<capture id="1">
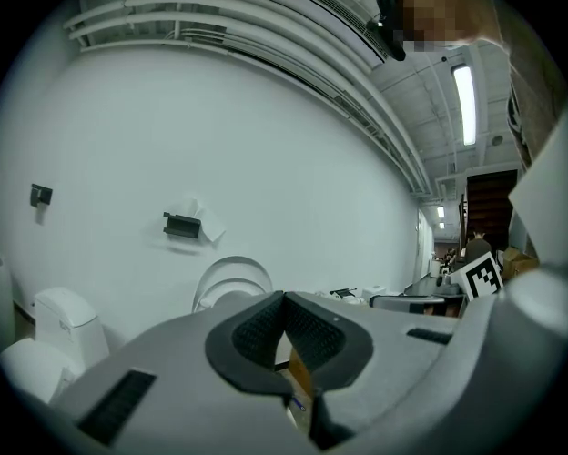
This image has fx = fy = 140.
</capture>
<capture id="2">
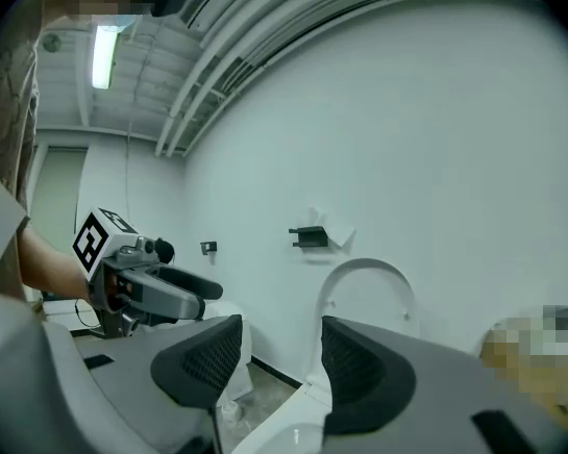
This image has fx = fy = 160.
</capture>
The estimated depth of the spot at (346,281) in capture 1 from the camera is 1201 millimetres.
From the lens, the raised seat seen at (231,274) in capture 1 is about 578 millimetres away.
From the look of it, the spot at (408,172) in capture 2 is 536 millimetres from the camera.
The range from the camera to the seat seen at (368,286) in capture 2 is 475 millimetres.
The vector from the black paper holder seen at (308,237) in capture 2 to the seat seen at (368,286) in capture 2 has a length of 372 millimetres.
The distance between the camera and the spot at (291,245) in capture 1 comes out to 929 millimetres.
